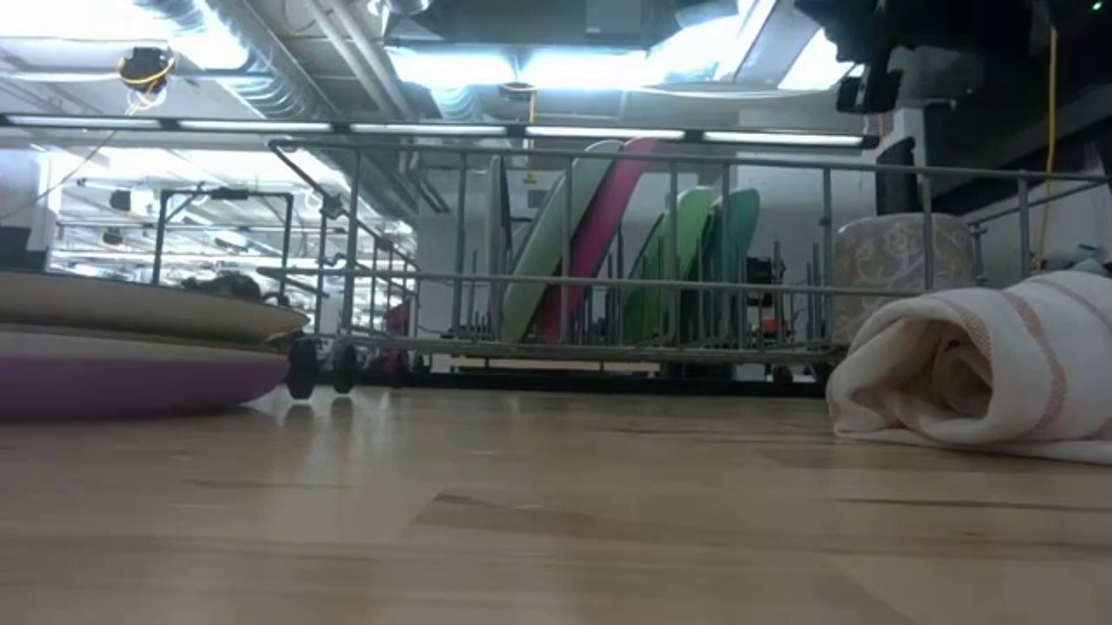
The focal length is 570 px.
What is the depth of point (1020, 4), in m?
0.467
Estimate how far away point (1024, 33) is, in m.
0.479
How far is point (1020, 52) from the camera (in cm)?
47.8
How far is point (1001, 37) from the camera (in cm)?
47.9
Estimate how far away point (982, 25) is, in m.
0.468
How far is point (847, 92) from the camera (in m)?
0.511
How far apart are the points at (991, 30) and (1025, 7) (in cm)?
3.2
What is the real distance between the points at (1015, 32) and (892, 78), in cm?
12.7
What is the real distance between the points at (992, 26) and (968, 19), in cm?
3.0
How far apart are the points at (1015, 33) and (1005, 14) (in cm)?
2.3
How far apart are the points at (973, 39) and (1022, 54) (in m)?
0.043
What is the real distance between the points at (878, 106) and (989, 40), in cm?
12.4
